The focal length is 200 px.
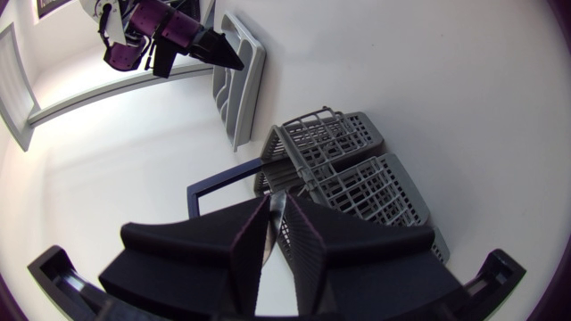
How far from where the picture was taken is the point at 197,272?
36mm

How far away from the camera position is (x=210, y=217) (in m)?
0.065

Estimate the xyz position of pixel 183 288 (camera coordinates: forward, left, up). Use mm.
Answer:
(30, 19, -29)

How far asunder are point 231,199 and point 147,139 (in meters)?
0.520

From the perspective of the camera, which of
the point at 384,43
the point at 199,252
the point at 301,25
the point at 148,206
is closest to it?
the point at 199,252

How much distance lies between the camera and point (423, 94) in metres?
0.150

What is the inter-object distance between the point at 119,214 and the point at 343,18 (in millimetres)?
945

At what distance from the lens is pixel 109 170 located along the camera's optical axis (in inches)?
27.52

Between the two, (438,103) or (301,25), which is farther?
(301,25)

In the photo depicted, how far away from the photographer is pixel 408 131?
0.577 ft

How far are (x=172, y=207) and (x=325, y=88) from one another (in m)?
0.724

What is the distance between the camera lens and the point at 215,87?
726 mm

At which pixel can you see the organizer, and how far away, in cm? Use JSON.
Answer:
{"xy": [237, 80], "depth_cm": 51.2}

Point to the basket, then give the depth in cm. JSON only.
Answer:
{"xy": [358, 186], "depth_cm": 15.7}

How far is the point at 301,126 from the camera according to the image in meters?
0.186

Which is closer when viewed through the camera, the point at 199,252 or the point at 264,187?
the point at 199,252

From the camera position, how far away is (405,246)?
0.123 feet

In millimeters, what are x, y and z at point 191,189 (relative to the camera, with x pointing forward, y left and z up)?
(190, 87, -45)

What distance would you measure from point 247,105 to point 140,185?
2.024ft
